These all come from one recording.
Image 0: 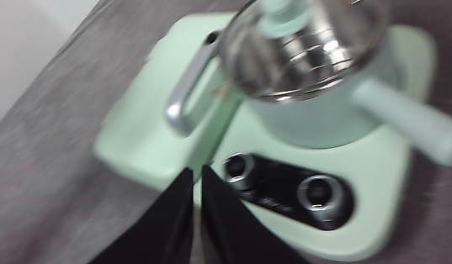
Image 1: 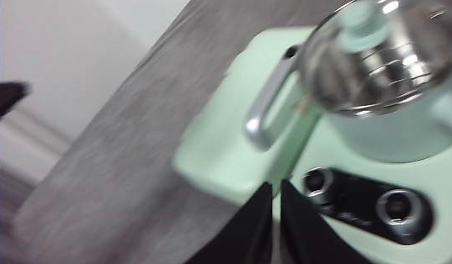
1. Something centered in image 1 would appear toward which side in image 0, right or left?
left
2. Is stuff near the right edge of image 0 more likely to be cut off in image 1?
yes
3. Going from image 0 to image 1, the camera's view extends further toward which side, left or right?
left
